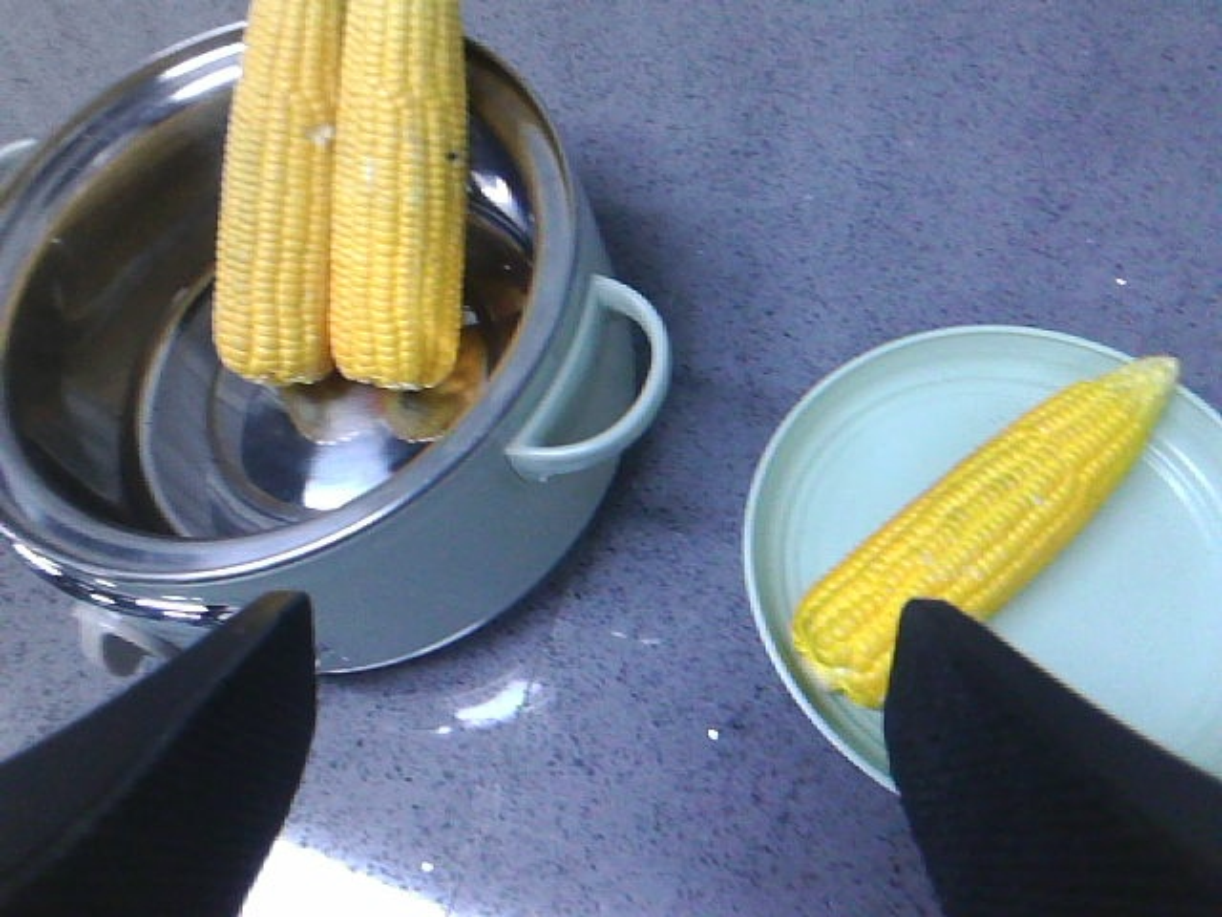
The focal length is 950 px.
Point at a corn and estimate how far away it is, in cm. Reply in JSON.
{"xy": [969, 543], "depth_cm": 33.6}
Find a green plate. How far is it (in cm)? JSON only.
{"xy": [1121, 619], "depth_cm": 35.9}
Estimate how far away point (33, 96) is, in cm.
60.4
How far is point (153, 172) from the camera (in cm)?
40.0
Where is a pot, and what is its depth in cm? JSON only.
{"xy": [172, 491], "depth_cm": 39.8}
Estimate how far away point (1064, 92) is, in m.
0.490
